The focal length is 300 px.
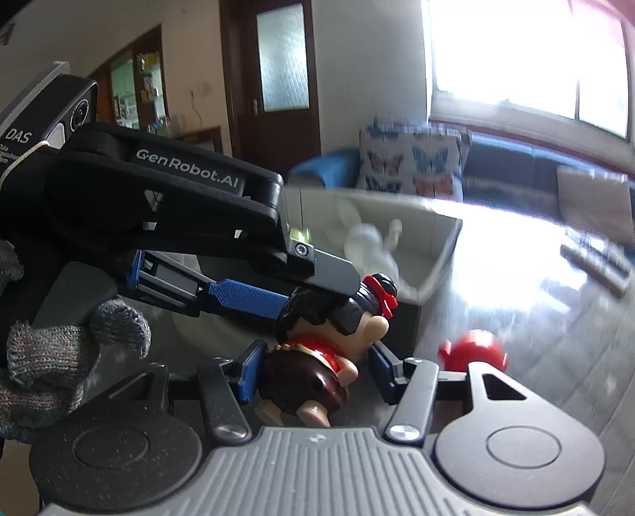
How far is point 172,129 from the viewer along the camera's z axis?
7.628 feet

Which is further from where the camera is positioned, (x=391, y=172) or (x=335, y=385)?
(x=391, y=172)

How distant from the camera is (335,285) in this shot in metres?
0.136

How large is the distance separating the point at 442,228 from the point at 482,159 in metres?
1.556

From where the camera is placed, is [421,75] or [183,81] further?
[183,81]

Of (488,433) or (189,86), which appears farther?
(189,86)

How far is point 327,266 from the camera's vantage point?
0.443 ft

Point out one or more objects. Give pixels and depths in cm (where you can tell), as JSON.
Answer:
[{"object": "butterfly cushion", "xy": [413, 159], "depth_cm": 144.4}, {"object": "white box", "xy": [437, 254]}, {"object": "glossy table", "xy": [516, 278], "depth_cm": 32.8}]

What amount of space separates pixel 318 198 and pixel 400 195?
1167 mm

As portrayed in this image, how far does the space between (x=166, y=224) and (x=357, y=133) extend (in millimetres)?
2044

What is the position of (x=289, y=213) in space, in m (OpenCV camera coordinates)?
(-0.045, -0.100, 0.467)

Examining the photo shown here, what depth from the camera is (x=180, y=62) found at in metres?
1.998

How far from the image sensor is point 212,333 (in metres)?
0.285

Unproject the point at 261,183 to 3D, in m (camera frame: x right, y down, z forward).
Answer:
(-0.018, -0.030, 0.091)

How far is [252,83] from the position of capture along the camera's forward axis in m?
2.142

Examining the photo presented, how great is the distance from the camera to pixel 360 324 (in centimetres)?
14.2

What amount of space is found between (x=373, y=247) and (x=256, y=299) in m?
0.181

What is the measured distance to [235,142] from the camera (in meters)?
2.275
